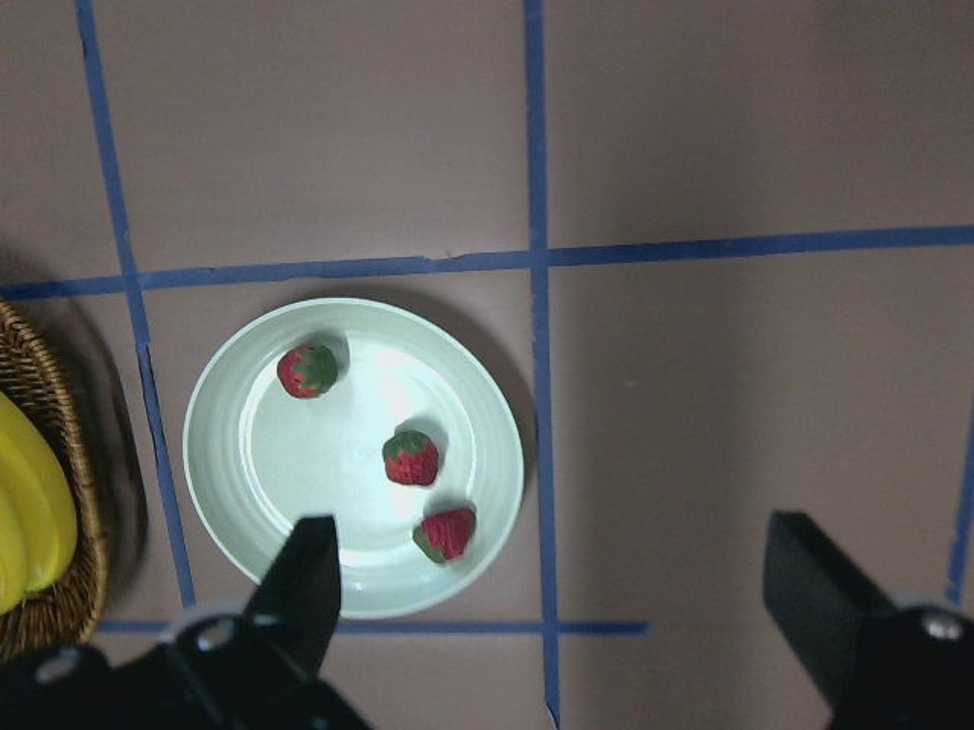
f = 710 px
(1) Could you tell me the width of the strawberry near (445,533), in centimeters?
Solution: 3.5 centimeters
(2) How far does the plate near (271,457) lie from the point of view of this shot, in centimeters?
Solution: 42.7 centimeters
